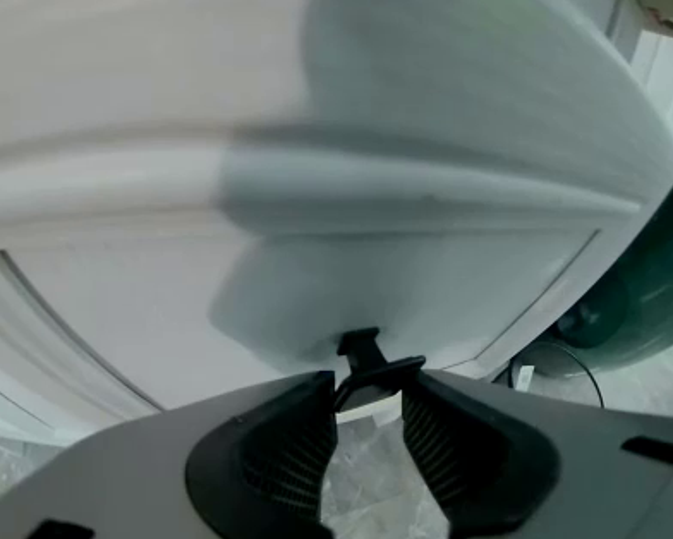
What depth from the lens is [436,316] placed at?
0.113 metres

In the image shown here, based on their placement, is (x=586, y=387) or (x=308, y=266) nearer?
(x=308, y=266)

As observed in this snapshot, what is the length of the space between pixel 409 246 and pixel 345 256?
21 mm

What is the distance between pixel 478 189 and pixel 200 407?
0.102 m

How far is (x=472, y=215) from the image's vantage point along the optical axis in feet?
0.238

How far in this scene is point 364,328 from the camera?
4.20 inches

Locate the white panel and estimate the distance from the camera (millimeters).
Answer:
(251, 280), 78 millimeters

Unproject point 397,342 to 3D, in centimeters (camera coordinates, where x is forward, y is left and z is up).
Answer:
(12.0, -2.9, -3.5)

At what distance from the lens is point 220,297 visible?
8.1 centimetres

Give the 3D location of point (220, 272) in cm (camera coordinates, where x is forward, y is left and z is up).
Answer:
(7.2, 3.3, -0.1)

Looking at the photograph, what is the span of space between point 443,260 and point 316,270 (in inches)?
1.83

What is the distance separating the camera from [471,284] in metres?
0.102

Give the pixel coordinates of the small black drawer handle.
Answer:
[368,361]

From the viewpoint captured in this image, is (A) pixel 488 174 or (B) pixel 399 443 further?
(B) pixel 399 443

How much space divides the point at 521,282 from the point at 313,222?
112 millimetres

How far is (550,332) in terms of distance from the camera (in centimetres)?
46.2

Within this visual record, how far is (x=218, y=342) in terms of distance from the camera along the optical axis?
0.100 meters

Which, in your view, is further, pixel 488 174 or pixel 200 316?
pixel 200 316

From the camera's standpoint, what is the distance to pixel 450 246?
0.085 m
